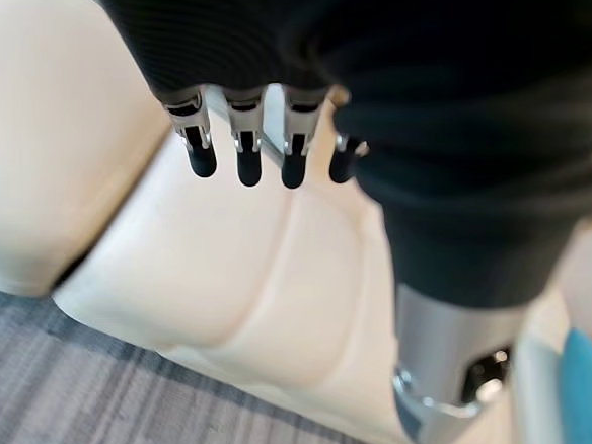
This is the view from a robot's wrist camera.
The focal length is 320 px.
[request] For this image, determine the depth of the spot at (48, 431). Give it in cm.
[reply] 52
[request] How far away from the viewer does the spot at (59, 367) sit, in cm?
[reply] 55
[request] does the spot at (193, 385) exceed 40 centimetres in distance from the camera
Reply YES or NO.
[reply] YES.
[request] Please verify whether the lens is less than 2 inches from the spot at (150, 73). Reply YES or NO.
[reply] NO.
